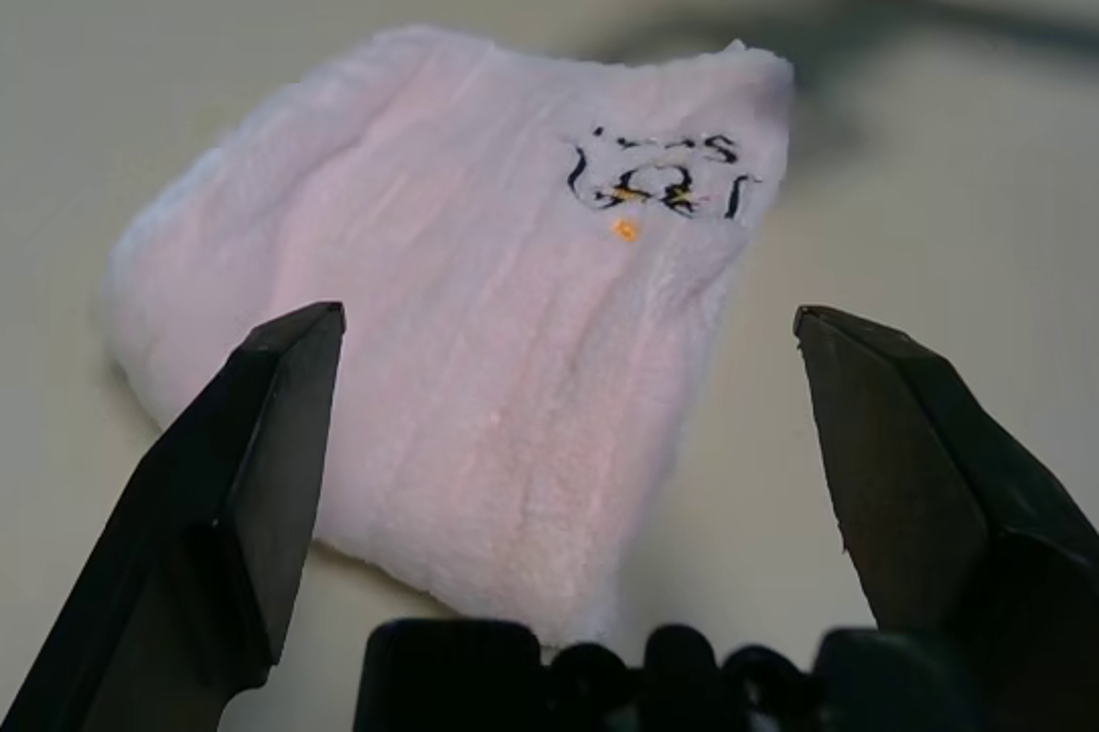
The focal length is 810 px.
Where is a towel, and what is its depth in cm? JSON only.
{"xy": [528, 226], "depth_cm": 19.9}
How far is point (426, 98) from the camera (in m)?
0.238
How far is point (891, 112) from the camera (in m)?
0.301
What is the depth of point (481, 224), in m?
0.200
